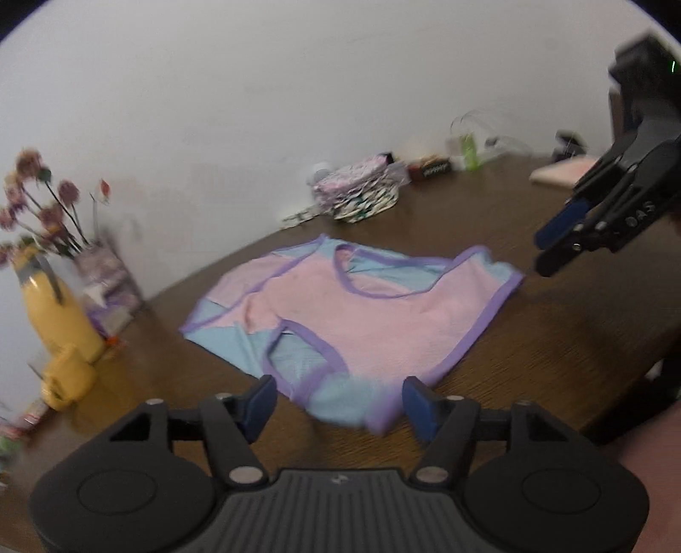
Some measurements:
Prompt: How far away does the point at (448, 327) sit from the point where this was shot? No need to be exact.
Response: about 0.24 metres

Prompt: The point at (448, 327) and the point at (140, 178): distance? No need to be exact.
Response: about 0.86 metres

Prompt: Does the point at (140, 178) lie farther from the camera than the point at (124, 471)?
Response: yes

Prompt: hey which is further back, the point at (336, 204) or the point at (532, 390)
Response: the point at (336, 204)

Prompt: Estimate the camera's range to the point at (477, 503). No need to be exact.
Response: about 0.05 metres

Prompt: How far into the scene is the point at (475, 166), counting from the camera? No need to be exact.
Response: about 0.69 metres

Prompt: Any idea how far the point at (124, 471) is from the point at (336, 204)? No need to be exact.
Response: about 0.61 metres

